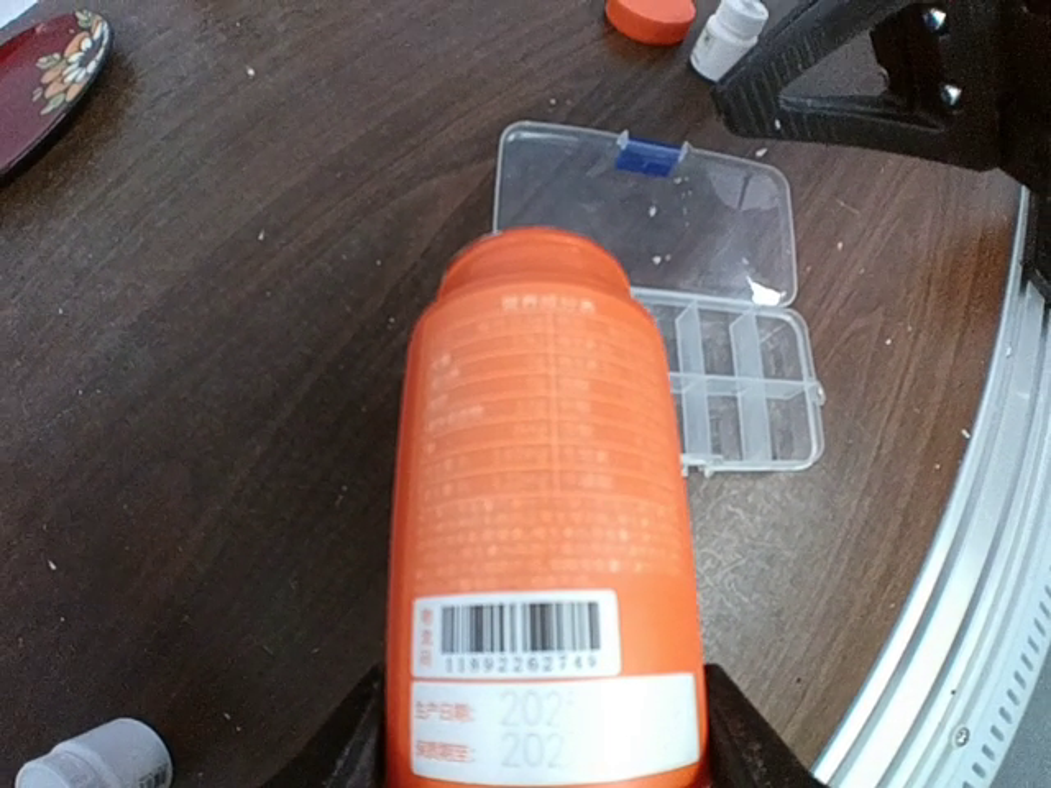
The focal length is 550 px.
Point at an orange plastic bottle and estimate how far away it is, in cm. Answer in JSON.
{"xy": [546, 660], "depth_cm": 6.3}
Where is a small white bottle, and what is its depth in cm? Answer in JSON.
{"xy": [119, 754], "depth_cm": 12.0}
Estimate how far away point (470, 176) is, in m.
0.223
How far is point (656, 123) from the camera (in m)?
0.249
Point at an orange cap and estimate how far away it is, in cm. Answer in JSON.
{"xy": [644, 20], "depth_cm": 25.4}
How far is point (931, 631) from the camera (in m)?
0.199
